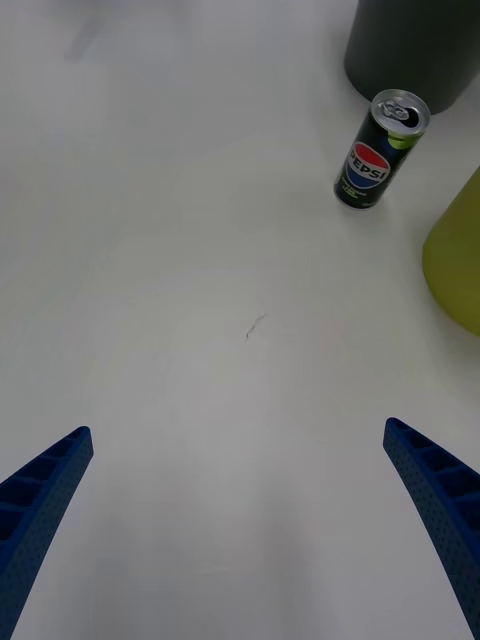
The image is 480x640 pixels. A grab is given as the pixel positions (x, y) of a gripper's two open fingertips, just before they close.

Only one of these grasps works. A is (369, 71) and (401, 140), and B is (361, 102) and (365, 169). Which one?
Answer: B

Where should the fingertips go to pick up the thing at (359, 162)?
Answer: [[349, 118], [418, 160]]

